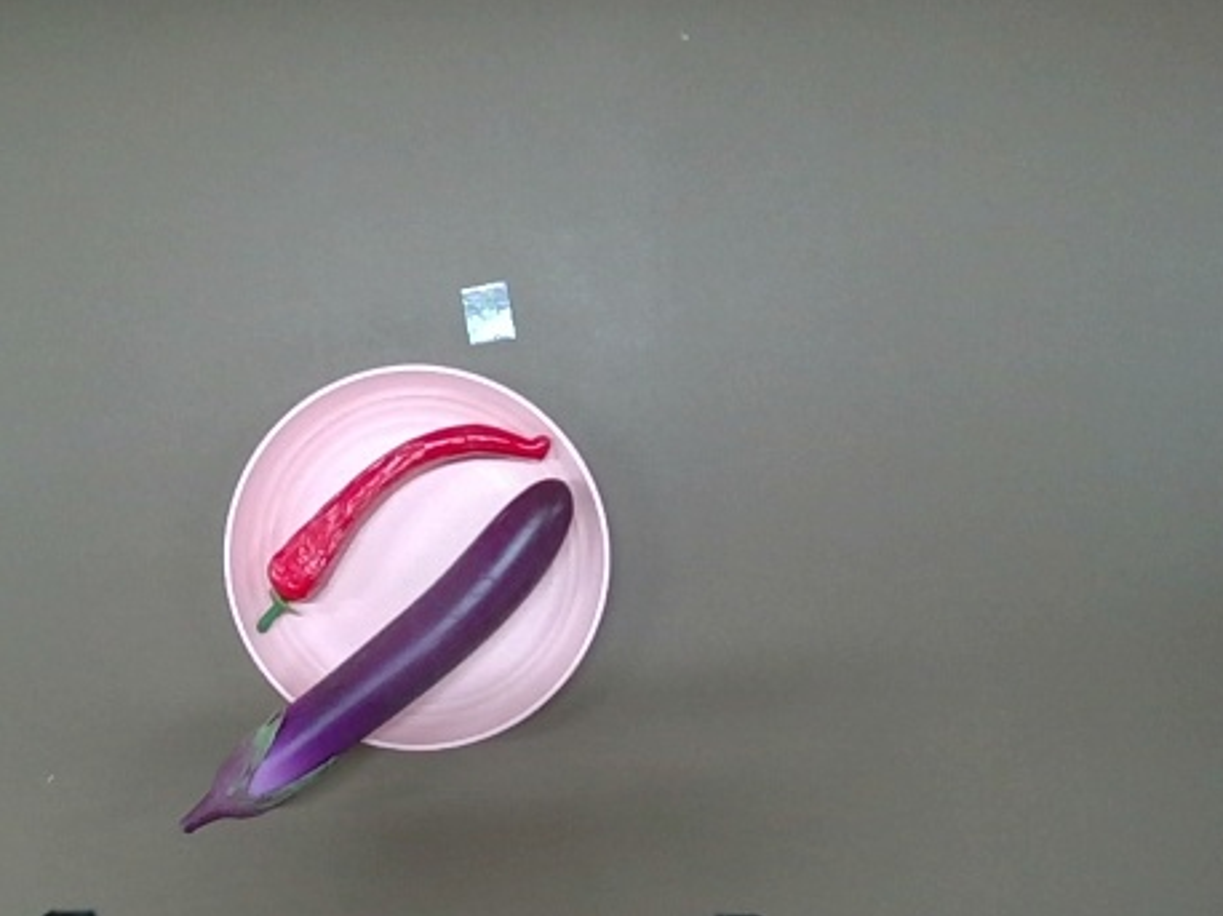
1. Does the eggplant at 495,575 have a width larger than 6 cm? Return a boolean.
false
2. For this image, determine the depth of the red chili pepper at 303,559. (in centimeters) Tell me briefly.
From the viewpoint of this photo, the red chili pepper at 303,559 is 52.7 cm away.
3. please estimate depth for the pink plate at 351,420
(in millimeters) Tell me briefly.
From where the picture was taken, the pink plate at 351,420 is about 535 mm away.
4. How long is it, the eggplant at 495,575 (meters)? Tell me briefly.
The estimate for the length of the eggplant at 495,575 is 0.235 m.
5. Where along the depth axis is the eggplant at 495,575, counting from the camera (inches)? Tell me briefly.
The camera sees the eggplant at 495,575 at a depth of 19.6 in.
